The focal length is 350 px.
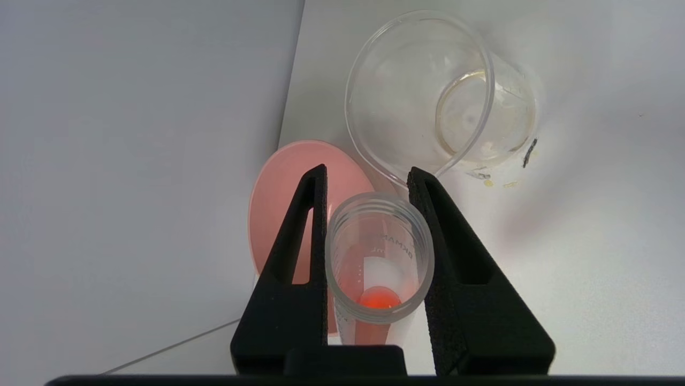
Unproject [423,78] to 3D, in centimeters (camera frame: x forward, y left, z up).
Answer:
(27.8, -6.8, 9.0)

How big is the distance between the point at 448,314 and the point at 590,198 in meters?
0.194

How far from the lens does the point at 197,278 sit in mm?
369

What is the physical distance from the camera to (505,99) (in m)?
0.239

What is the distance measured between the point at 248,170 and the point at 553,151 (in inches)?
11.11

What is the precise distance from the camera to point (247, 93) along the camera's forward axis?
1.127 ft

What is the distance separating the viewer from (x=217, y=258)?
1.249ft

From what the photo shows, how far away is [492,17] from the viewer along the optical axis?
24.2cm

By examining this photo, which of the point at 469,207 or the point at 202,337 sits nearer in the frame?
the point at 469,207

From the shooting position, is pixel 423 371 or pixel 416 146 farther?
pixel 423 371

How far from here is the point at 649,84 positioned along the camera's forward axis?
7.59 inches

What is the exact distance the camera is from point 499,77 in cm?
24.2

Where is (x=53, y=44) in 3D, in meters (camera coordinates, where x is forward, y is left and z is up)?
(0.224, 0.187, 0.095)

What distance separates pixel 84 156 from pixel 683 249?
0.391 meters

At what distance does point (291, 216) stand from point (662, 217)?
21.7cm

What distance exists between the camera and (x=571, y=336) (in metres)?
0.226

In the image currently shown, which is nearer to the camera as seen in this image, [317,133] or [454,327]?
[454,327]
